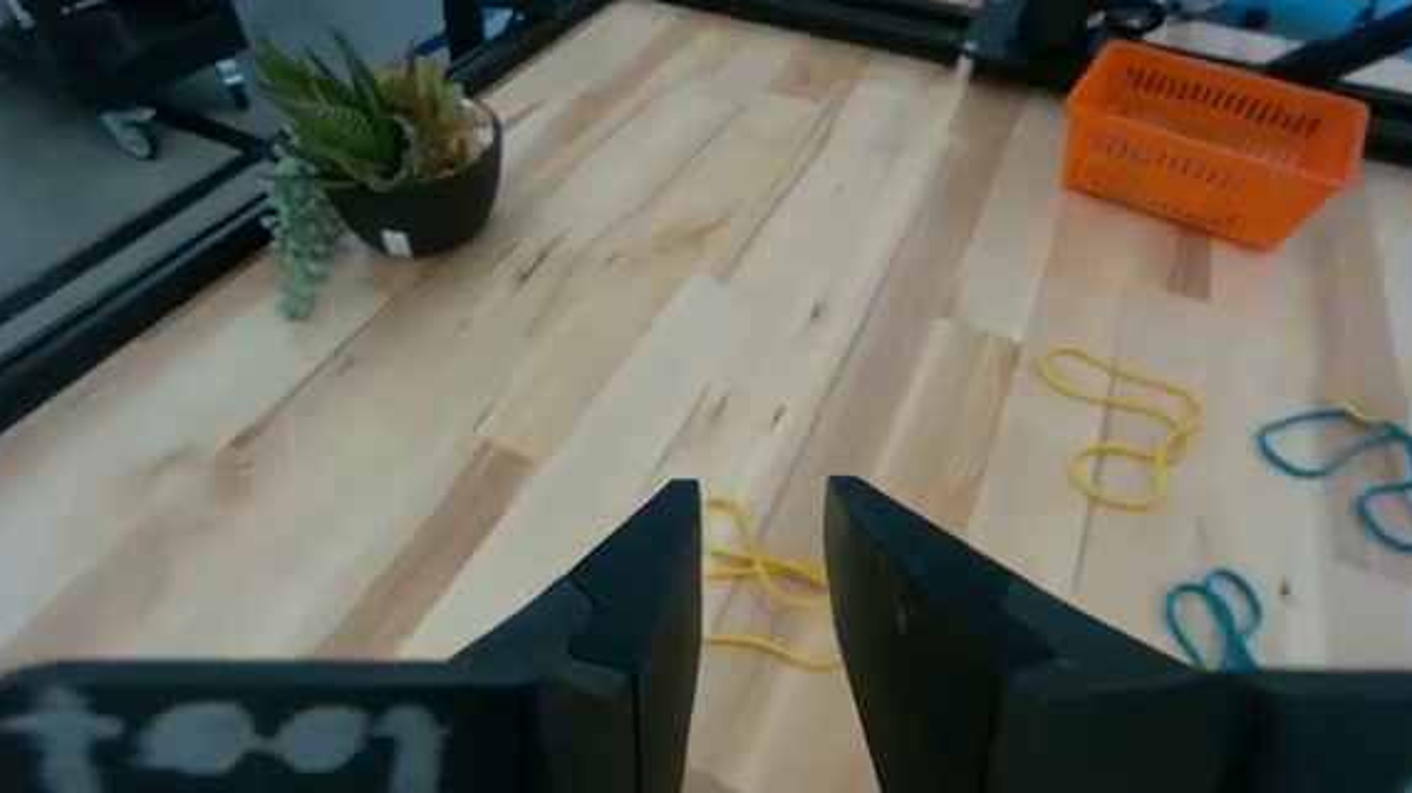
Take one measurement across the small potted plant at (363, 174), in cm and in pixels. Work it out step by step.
Real span ≈ 11.4 cm
Edges: (271, 180), (498, 166)
Span in the image = sqrt((498 - 271)^2 + (180 - 166)^2) = 227 px
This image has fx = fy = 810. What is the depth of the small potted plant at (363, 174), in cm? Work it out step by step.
Distance from the camera = focal length * real span / span in the image = 810 * 11.4 / 227 = 40.7 cm
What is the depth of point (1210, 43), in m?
0.657
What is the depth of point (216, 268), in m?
0.431
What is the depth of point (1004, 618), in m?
0.067
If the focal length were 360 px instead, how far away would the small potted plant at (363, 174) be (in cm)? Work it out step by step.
Distance from the camera = focal length * real span / span in the image = 360 * 11.4 / 227 = 18.1 cm
